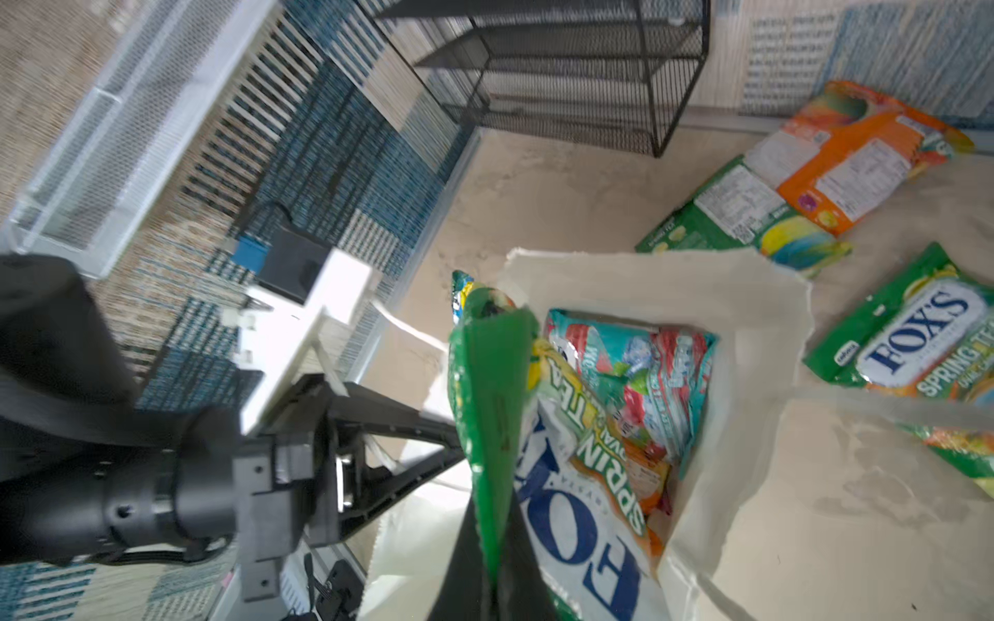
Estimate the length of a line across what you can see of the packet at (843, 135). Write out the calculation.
Actual size ~ 12.0 cm
Edges: (812, 99), (892, 192)
Size in the image = sqrt((892 - 812)**2 + (192 - 99)**2) = 123 px
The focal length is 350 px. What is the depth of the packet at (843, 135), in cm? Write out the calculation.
Distance = focal length * actual size / size in the image = 350 * 12.0 / 123 = 34.1 cm
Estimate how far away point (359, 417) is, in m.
0.177
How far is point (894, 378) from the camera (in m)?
0.285
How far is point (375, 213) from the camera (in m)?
0.617
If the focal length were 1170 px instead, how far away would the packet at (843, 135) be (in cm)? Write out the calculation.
Distance = focal length * actual size / size in the image = 1170 * 12.0 / 123 = 114.1 cm
